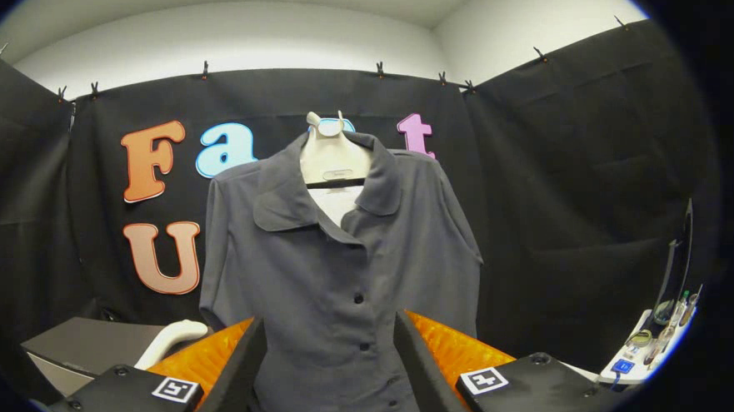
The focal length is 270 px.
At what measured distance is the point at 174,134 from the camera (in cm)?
82.5

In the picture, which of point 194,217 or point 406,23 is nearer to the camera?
point 194,217

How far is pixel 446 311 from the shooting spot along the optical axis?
40.2 centimetres

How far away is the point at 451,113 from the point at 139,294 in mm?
1845

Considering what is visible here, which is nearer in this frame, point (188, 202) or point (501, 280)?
point (188, 202)

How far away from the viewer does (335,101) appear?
1.13 meters

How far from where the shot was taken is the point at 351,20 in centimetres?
145.8

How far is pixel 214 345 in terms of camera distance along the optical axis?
0.303 feet

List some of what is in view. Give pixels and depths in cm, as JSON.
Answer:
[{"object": "white dress form", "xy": [332, 151], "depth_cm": 43.3}, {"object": "grey shirt", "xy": [337, 281], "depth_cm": 37.0}]

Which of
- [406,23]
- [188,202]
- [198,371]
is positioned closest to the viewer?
[198,371]

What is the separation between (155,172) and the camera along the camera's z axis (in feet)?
2.61

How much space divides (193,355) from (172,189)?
3.308ft

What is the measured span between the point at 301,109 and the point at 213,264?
0.94 meters

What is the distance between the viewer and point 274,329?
32.9 centimetres

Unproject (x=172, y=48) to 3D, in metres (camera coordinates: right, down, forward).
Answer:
(-1.044, -1.032, 0.930)

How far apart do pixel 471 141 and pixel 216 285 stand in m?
1.43

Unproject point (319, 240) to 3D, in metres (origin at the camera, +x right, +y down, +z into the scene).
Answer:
(-0.066, 0.057, 0.372)

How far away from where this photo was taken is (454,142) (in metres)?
1.35
